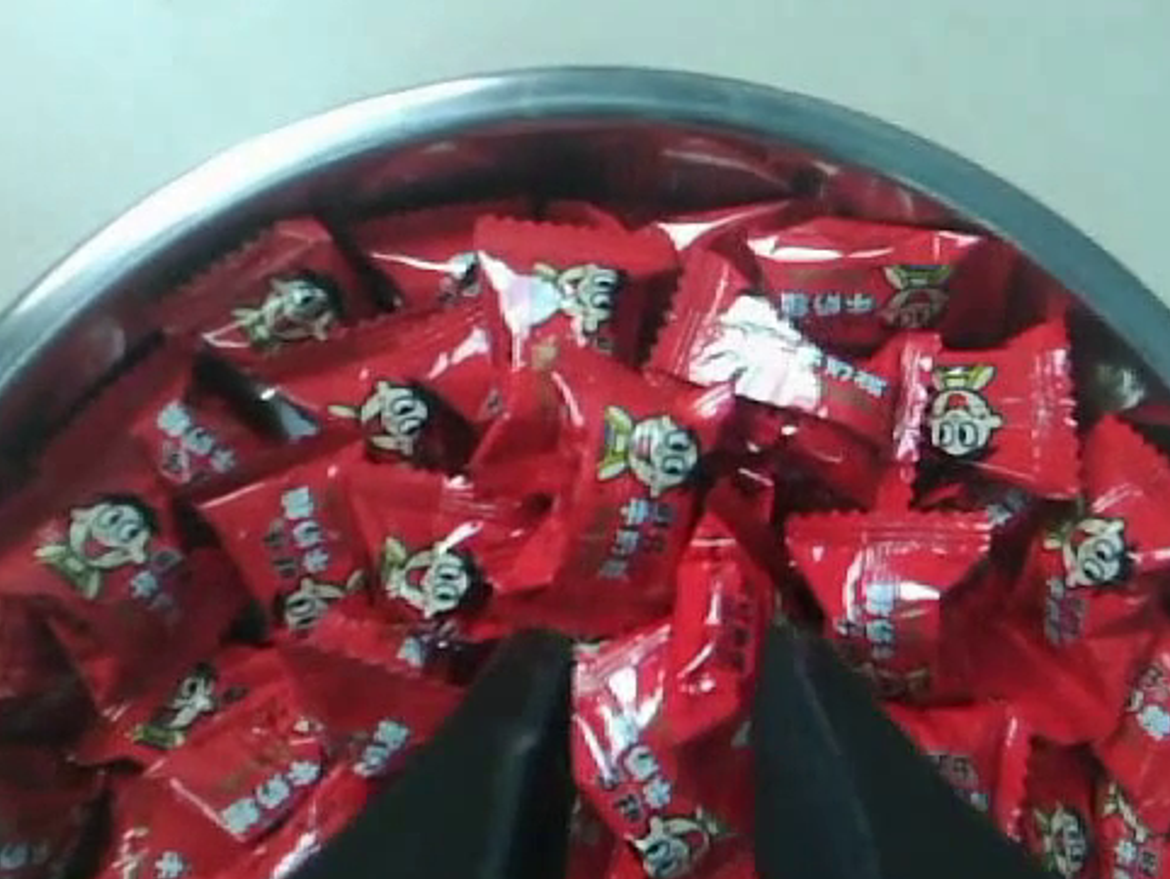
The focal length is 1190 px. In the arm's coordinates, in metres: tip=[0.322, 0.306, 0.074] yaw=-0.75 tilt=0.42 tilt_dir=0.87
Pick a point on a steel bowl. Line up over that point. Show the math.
Steel bowl: at (673, 139)
Spot straight below the gripper: (669, 646)
Gap right in the image ≈ -0.002 m
Gap up in the image ≈ 0.076 m
Image right, in the arm's axes = (cos(yaw), sin(yaw)) = (cos(-0.75), sin(-0.75)) = (0.732, -0.682)
Image up, in the arm's axes = (-sin(yaw), cos(yaw)) = (0.682, 0.732)
Move = gap right × image right + gap up × image up = -0.002 × (0.732, -0.682) + 0.076 × (0.682, 0.732) = (0.050, 0.057) m
Target = tip + move = (0.322, 0.306) + (0.050, 0.057) = (0.372, 0.363) m
Length of the move = √(0.050² + 0.057²) = 0.076 m
Lined up before moving (within 0.02 m)? 0.076 ≥ 0.02, so no
